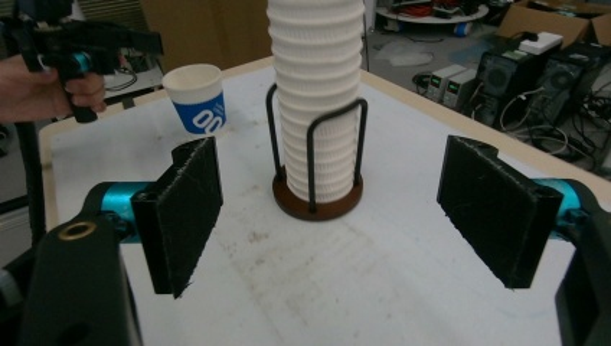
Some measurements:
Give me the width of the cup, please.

6.8 cm.

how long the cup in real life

10.0 cm.

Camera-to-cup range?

40.2 cm.

